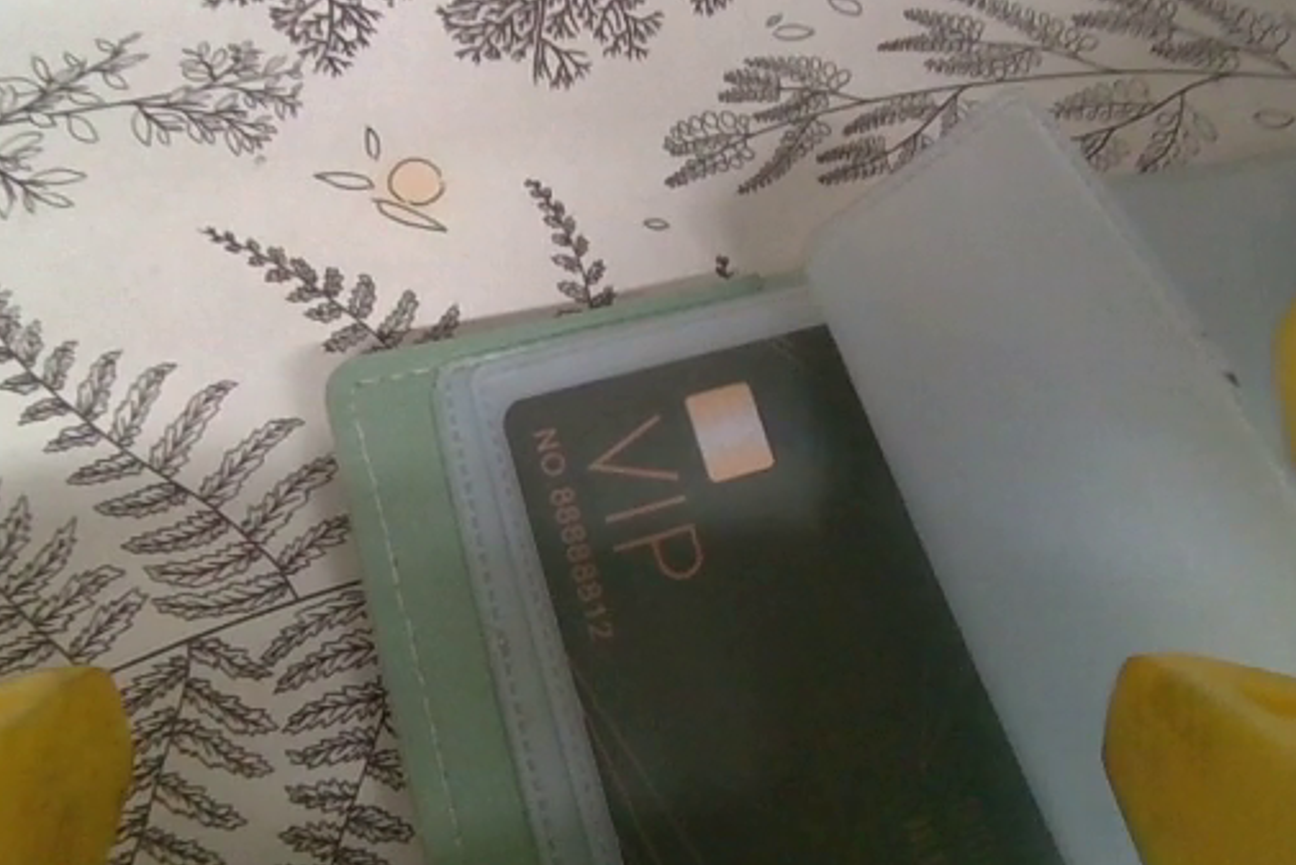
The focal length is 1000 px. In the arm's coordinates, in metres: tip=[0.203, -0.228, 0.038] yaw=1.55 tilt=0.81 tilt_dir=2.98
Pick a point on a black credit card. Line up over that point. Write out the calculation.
Black credit card: pixel (799, 673)
Spot straight below the gripper: (596, 705)
Gap right in the image ~ 0.023 m
Gap up in the image ~ 0.003 m
Image right, in the arm's axes = (cos(yaw), sin(yaw)) = (cos(1.55), sin(1.55)) = (0.021, 1.000)
Image up, in the arm's axes = (-sin(yaw), cos(yaw)) = (-1.000, 0.021)
Move = gap right * image right + gap up * image up = 0.023 * (0.021, 1.000) + 0.003 * (-1.000, 0.021) = (-0.003, 0.023) m
Target = tip + move = (0.203, -0.228) + (-0.003, 0.023) = (0.200, -0.205) m
Length of the move = sqrt((-0.003)**2 + 0.023**2) = 0.023 m
Lined up before moving (within 0.02 m)? 0.023 >= 0.02, so no
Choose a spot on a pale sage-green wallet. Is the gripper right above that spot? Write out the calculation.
Pale sage-green wallet: pixel (399, 599)
Spot straight below the gripper: (596, 705)
Gap right in the image ~ -0.022 m
Gap up in the image ~ 0.013 m
Image right, in the arm's axes = (cos(yaw), sin(yaw)) = (cos(1.55), sin(1.55)) = (0.021, 1.000)
Image up, in the arm's axes = (-sin(yaw), cos(yaw)) = (-1.000, 0.021)
Move = gap right * image right + gap up * image up = -0.022 * (0.021, 1.000) + 0.013 * (-1.000, 0.021) = (-0.013, -0.022) m
Target = tip + move = (0.203, -0.228) + (-0.013, -0.022) = (0.190, -0.250) m
Length of the move = sqrt((-0.013)**2 + (-0.022)**2) = 0.026 m
Lined up (within 0.02 m)? 0.026 >= 0.02, so no
